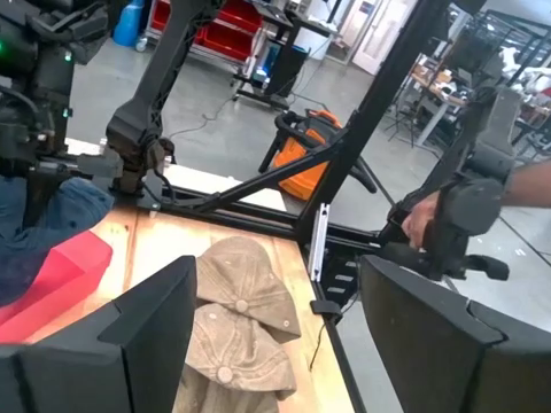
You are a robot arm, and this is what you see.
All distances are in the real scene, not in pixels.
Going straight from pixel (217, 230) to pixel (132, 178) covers 19cm.
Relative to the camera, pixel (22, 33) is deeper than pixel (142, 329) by 26cm.
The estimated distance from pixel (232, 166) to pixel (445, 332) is 278cm.
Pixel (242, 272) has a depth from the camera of 51cm.
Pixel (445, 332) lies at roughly 7cm from the camera.
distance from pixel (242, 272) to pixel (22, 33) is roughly 37cm
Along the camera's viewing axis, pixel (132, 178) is 65cm out.
